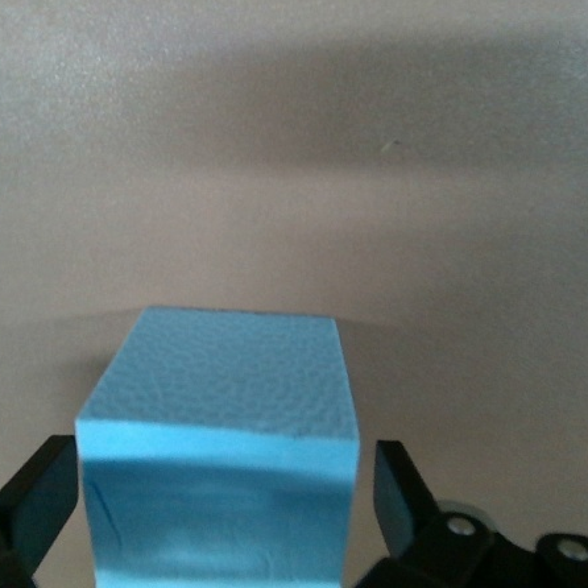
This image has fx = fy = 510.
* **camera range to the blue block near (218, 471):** 10.6 cm
